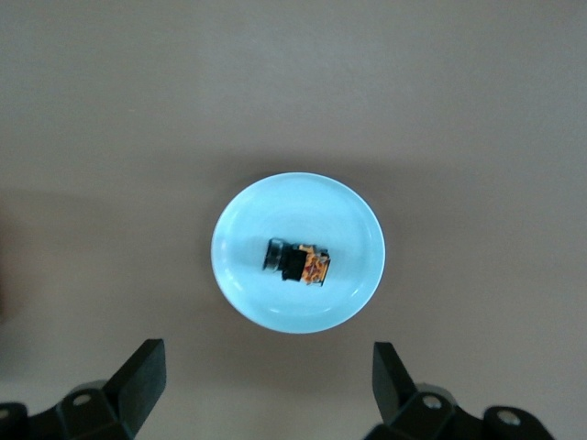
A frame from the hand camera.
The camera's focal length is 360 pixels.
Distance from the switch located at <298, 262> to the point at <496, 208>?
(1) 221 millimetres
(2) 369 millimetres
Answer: (1) 221 millimetres
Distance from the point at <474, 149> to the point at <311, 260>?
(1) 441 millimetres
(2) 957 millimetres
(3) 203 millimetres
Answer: (3) 203 millimetres
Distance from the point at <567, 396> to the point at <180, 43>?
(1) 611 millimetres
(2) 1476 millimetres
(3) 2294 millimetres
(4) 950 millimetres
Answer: (1) 611 millimetres
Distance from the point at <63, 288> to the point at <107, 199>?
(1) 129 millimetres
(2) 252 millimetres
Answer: (1) 129 millimetres
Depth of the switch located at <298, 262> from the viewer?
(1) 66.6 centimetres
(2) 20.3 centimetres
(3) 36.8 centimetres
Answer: (3) 36.8 centimetres
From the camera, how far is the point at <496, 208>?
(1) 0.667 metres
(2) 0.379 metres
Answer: (2) 0.379 metres
